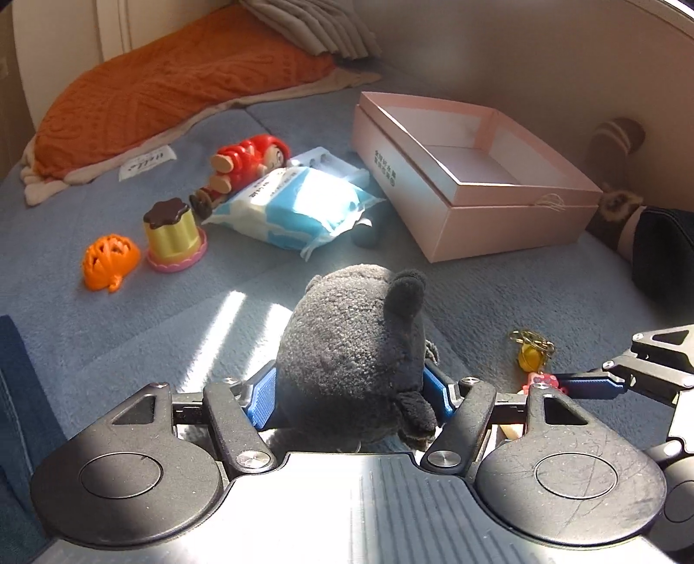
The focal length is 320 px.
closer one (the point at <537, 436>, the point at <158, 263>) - The point at <537, 436>
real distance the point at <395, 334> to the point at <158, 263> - 219mm
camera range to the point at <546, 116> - 394mm
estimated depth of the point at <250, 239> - 272mm
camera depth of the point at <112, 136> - 385mm
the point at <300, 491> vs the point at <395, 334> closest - The point at <300, 491>
